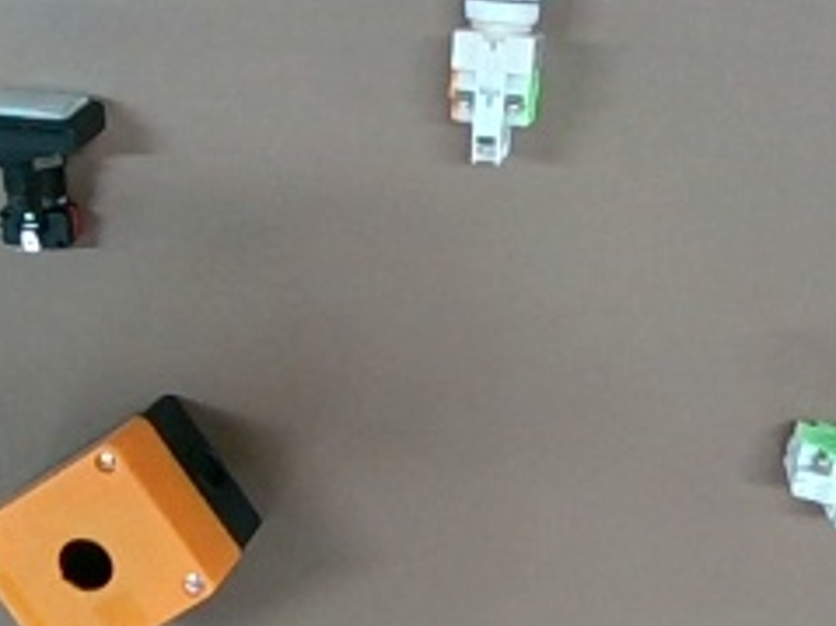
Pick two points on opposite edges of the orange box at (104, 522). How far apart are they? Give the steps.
True size ≈ 7.1 cm
Opposite edges: (66, 466), (170, 620)
Apparent size = √((170 - 66)² + (620 - 466)²) = 186 px
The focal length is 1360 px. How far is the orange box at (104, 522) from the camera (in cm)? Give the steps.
Depth = focal length × true size / apparent size = 1360 × 7.1 / 186 = 51.9 cm
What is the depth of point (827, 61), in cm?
52.7
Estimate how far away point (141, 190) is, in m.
0.56
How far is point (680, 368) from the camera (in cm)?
55.7
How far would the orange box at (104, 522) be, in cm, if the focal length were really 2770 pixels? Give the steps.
Depth = focal length × true size / apparent size = 2770 × 7.1 / 186 = 105.7 cm
